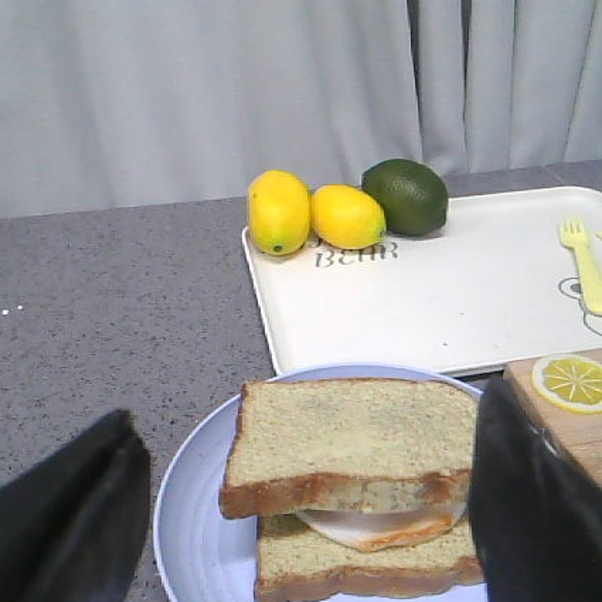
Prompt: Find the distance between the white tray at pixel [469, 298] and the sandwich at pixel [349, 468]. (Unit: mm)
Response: About 280 mm.

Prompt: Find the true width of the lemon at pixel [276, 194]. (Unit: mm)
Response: About 55 mm.

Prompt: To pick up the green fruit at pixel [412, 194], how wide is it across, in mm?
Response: About 60 mm.

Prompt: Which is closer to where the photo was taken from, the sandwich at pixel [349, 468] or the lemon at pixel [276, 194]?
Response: The sandwich.

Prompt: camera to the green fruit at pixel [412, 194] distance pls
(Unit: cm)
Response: About 63.7 cm.

